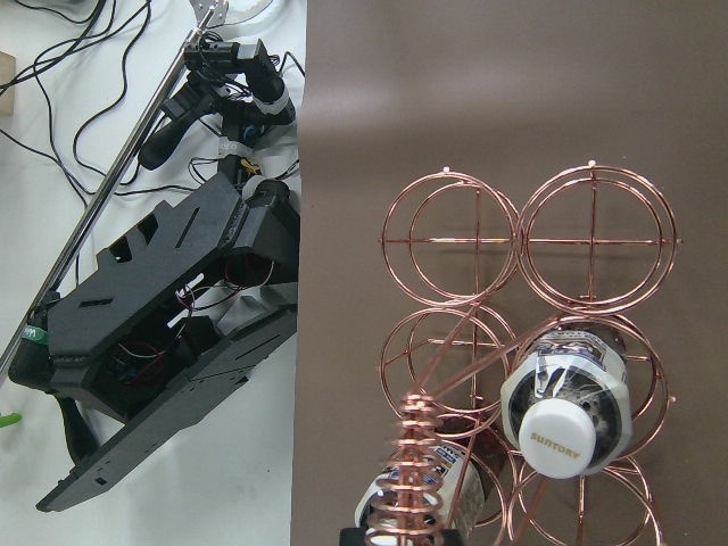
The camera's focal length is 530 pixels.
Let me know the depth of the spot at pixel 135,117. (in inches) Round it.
29in
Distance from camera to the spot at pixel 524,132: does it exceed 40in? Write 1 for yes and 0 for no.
0
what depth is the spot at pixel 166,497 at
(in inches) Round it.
27in
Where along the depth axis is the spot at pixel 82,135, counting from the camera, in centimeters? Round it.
76cm
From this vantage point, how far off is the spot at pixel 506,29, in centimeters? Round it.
45cm
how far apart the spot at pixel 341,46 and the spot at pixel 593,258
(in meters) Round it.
0.30m
